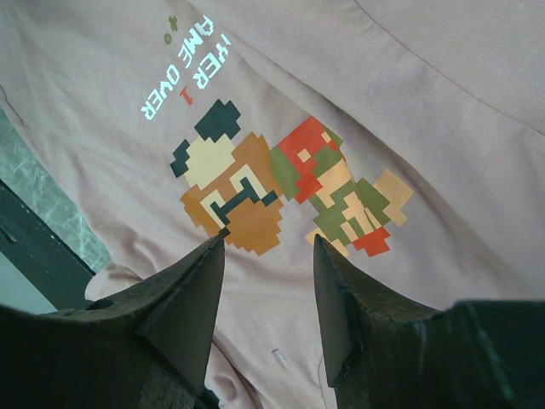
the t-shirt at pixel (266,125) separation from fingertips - 11 centimetres
